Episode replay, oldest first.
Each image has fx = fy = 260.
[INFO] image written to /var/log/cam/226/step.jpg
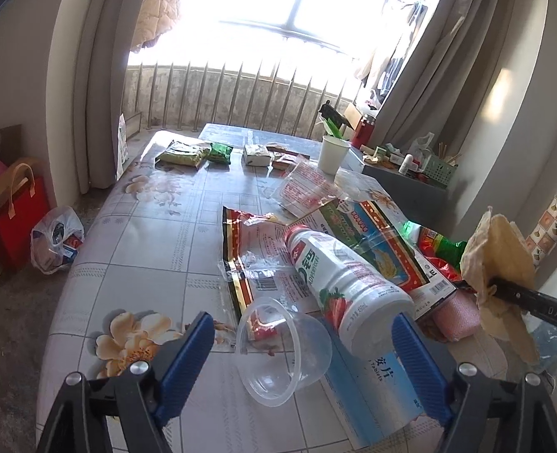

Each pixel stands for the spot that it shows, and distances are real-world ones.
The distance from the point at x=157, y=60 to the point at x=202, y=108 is sixty-five centimetres.
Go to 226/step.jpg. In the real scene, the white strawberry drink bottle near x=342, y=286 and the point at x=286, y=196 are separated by twenty-six centimetres, point to point.
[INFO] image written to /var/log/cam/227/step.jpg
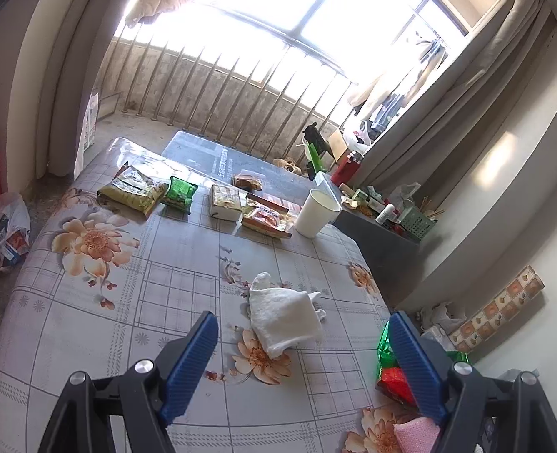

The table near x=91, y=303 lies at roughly twenty-one centimetres from the camera.
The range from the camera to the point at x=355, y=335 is thirty-seven centimetres.
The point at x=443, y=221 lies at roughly one hundred twenty-five centimetres from the camera.
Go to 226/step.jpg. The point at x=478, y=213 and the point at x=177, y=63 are two hundred forty-nine centimetres apart.
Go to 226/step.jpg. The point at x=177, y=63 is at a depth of one hundred seventy-five centimetres.
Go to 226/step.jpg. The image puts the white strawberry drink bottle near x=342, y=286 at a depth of twenty centimetres.
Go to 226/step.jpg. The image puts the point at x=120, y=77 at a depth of eighty-four centimetres.
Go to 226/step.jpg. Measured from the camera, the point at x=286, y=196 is forty-three centimetres away.
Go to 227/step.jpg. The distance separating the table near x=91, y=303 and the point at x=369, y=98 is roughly one hundred ninety-four centimetres.
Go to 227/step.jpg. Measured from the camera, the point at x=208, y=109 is one hundred ninety-one centimetres away.
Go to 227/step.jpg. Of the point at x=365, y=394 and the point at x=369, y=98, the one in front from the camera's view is the point at x=365, y=394.
